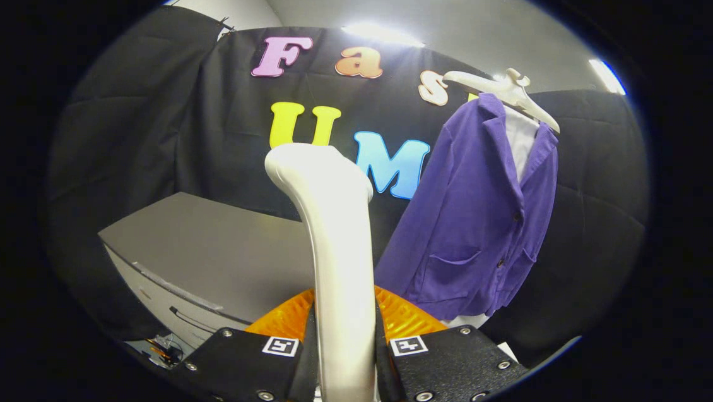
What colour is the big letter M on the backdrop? The letter M is blue.
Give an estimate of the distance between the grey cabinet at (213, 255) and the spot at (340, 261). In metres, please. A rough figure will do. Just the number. 0.28
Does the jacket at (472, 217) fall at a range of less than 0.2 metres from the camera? No
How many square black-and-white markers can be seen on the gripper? There are two square markers on the gripper.
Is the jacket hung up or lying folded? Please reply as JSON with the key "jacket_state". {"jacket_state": "hung up"}
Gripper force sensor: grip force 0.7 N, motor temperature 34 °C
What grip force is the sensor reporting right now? The sensor is reporting a grip force of 0.7 N.
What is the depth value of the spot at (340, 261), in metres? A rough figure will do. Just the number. 0.11
